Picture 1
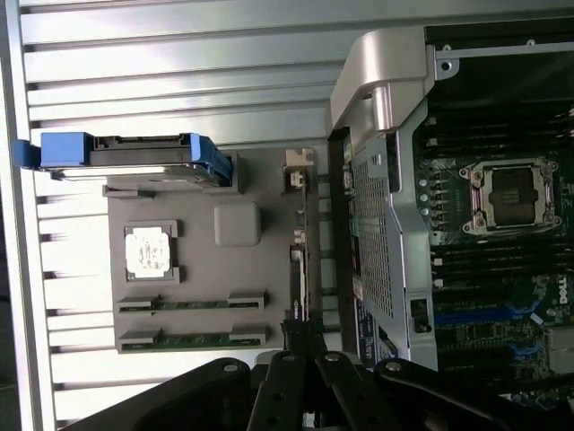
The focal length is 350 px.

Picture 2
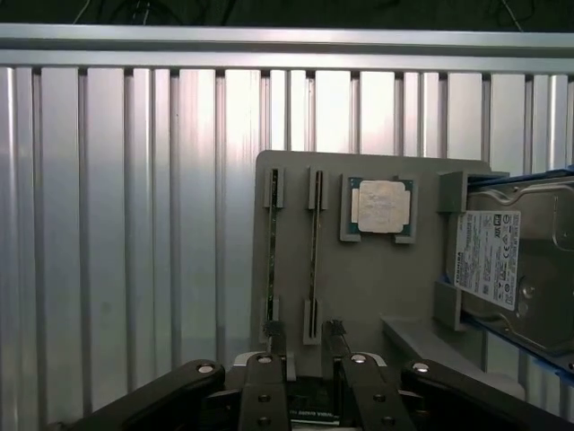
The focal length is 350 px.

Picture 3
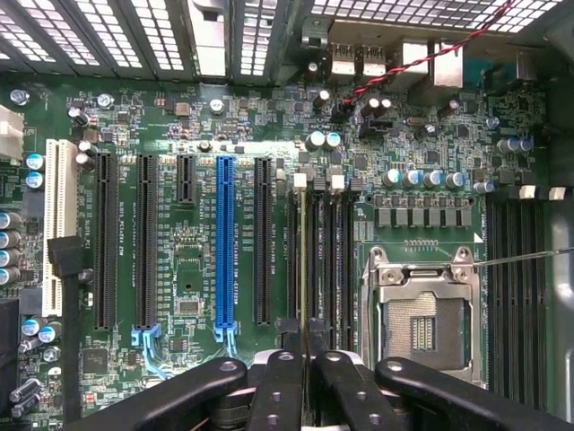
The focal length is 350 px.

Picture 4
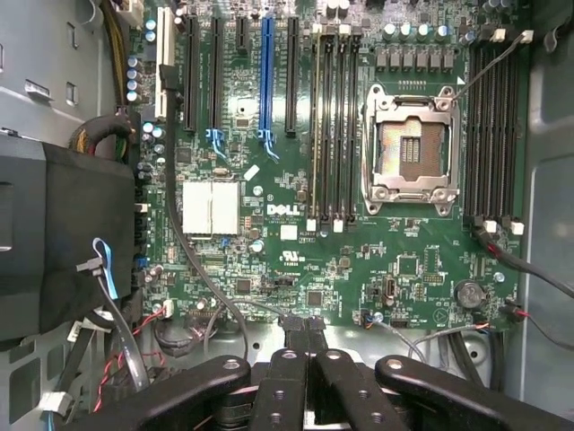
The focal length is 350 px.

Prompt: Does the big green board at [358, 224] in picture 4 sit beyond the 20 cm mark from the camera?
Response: yep

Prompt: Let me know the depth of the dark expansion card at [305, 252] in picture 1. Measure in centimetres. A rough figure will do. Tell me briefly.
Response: Its depth is about 29 cm.

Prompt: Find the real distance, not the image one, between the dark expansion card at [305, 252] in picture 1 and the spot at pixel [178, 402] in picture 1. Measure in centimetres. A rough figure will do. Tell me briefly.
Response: approx 21 cm

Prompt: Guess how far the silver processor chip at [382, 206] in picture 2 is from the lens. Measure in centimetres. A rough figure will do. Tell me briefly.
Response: Approximately 29 cm.

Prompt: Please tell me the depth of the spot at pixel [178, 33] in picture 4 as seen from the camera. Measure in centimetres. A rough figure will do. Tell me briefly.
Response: That's 29 cm.

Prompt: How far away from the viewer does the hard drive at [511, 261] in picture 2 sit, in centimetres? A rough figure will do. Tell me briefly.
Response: Estimated at 22 cm.

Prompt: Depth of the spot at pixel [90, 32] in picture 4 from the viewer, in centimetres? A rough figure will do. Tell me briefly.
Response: Close to 25 cm.

